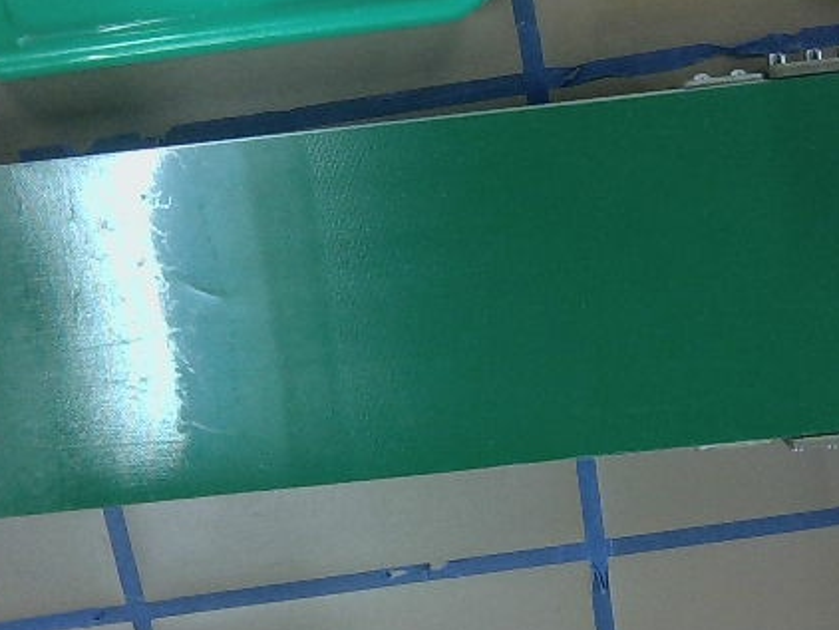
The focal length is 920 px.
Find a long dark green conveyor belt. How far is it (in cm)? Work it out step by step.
Location: (700, 265)
Edges: (400, 121), (435, 469)
Size in pixels = sqrt((435 - 400)**2 + (469 - 121)**2) = 350 px
Real size ~ 14.6 cm
Distance from the camera = focal length * real size / size in pixels = 920 * 14.6 / 350 = 38.4 cm
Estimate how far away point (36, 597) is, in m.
0.490
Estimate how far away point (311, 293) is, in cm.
38.6
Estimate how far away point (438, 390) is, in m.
0.393
